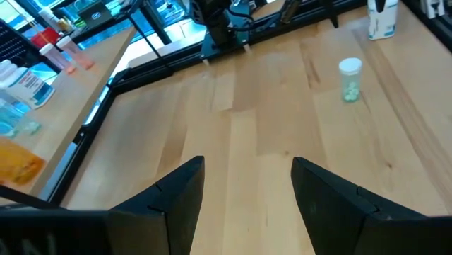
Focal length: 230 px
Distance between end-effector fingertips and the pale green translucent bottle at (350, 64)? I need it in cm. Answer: 25.9 centimetres
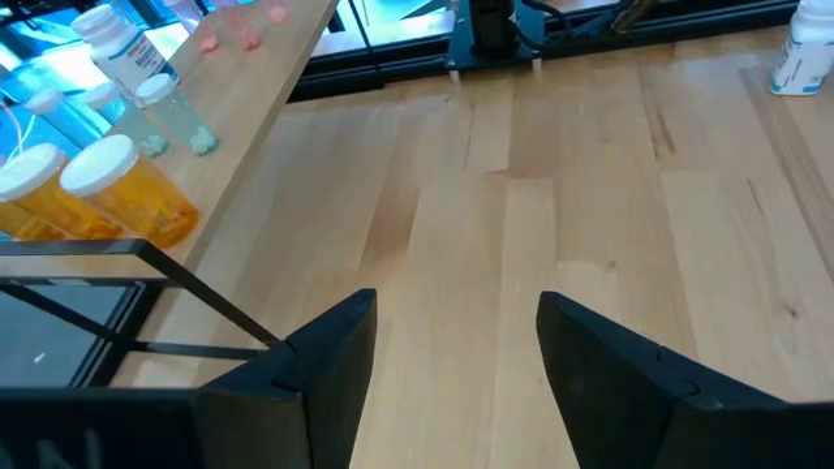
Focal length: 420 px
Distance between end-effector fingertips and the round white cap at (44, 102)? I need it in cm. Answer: 43.4 centimetres
